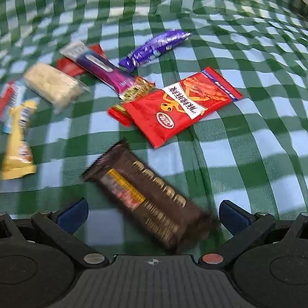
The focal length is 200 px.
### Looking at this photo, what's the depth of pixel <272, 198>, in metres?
0.163

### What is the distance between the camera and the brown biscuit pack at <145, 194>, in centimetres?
16.4

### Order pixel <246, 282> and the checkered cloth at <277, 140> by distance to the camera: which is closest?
pixel <246, 282>

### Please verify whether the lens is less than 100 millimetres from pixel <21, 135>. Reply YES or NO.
NO

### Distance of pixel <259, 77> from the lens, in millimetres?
251

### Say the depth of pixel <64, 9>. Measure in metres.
0.363

